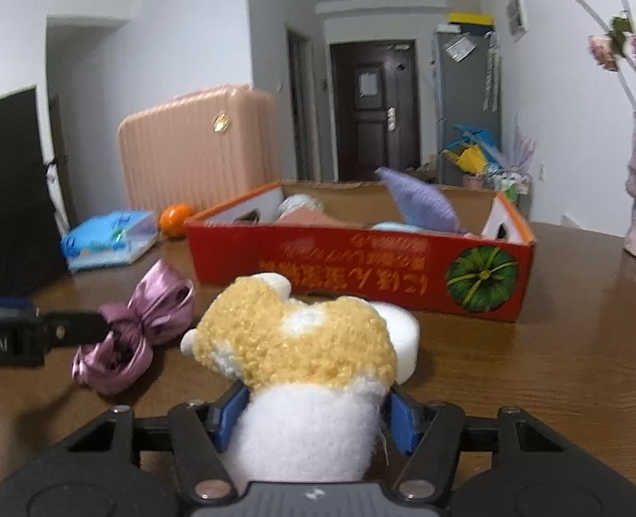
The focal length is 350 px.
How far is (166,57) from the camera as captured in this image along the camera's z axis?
2622mm

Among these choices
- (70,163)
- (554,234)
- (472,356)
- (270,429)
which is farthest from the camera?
(70,163)

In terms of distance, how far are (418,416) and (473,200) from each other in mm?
411

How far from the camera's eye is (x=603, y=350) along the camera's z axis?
0.671 ft

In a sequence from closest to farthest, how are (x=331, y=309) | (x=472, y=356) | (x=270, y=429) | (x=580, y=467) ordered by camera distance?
(x=580, y=467), (x=270, y=429), (x=331, y=309), (x=472, y=356)

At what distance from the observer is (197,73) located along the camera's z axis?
8.588ft

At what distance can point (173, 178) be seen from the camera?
1.916 ft

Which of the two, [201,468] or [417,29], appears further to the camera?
[417,29]

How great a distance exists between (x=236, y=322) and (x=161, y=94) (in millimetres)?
3405

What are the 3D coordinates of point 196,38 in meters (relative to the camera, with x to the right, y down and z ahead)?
(-1.042, -1.978, 2.488)

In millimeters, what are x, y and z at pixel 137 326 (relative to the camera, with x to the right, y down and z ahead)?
(-134, 47, 228)

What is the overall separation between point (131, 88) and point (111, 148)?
71.6 cm

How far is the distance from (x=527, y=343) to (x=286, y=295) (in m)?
0.197

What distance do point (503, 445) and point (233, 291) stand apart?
4.89 inches

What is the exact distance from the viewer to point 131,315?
0.227 m

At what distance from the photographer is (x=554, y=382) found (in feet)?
0.605

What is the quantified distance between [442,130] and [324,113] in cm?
201.8

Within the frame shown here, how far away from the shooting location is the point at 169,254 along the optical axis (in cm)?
47.7

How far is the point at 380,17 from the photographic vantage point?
3784mm

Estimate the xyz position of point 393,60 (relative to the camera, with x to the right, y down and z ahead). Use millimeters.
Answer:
(993, -2704, 4070)

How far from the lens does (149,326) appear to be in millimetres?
237

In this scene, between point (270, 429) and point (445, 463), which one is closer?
point (445, 463)

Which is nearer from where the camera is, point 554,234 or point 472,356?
point 472,356
